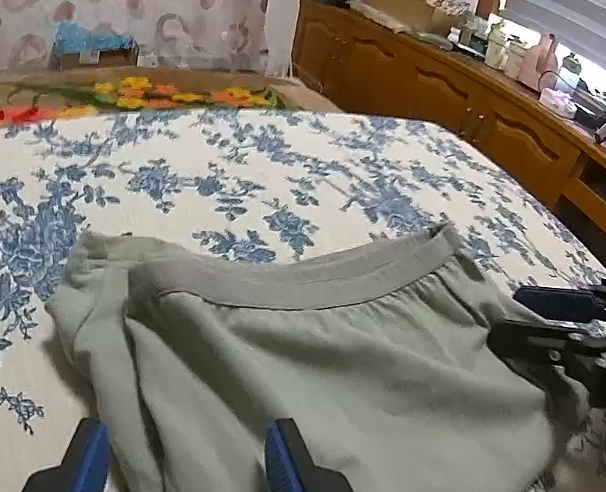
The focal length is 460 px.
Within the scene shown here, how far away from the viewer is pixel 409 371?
0.559 feet

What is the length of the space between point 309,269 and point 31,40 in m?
1.954

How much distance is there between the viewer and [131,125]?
320mm

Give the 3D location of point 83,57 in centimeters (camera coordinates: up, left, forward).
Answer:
(78.5, 81.6, 157.4)

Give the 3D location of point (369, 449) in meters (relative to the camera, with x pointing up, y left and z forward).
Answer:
(-0.067, -0.025, 0.144)

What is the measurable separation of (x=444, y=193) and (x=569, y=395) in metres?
0.201

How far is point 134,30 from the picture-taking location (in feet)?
5.809

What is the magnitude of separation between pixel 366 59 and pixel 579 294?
1811 millimetres

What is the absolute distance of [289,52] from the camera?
2253 millimetres

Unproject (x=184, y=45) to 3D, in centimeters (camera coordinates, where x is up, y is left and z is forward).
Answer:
(93.2, 48.7, 192.0)

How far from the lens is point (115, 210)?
0.762 feet

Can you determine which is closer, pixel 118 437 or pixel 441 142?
pixel 118 437

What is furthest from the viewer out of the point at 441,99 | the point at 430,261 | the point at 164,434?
the point at 441,99

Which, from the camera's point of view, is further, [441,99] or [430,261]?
[441,99]

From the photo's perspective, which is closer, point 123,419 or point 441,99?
point 123,419

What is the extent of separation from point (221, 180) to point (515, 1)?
201.1 centimetres

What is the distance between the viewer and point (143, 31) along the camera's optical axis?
1.793 m

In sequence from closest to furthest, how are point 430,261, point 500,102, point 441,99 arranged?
1. point 430,261
2. point 500,102
3. point 441,99

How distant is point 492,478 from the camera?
15.3 cm

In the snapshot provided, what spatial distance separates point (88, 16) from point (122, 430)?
2.010 meters

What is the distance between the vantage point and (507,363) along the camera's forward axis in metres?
0.208

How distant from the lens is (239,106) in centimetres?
119.8

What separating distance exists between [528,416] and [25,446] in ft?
0.689
